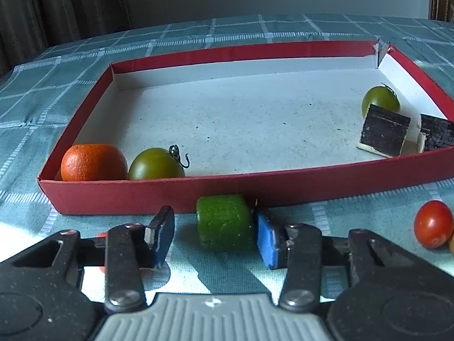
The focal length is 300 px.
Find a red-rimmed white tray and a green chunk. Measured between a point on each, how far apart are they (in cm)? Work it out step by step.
Red-rimmed white tray: pixel (265, 121), depth ≈ 25.1 cm
Green chunk: pixel (225, 228), depth ≈ 14.4 cm
Offset in the image plane ≈ 7.1 cm
Depth offset = 25.1 − 14.4 = 10.7 cm
Distance = √(offset in the image plane² + depth offset²) = √(7.1² + 10.7²) = 12.8 cm
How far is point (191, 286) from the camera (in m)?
0.143
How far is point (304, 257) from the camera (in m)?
0.078
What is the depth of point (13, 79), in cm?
45.7
